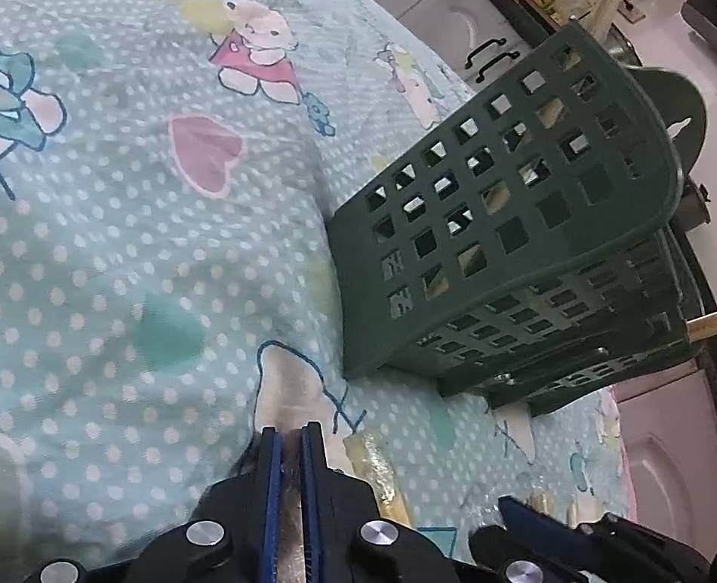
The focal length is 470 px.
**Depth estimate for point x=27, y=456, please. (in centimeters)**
about 7 centimeters

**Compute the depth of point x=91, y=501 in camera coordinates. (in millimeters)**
about 74 millimeters

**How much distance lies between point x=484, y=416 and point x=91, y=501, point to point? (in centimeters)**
about 18 centimeters

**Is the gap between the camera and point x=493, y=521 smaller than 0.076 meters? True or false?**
false

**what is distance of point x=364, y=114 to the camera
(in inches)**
about 10 inches

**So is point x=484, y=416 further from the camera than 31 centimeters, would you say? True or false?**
false

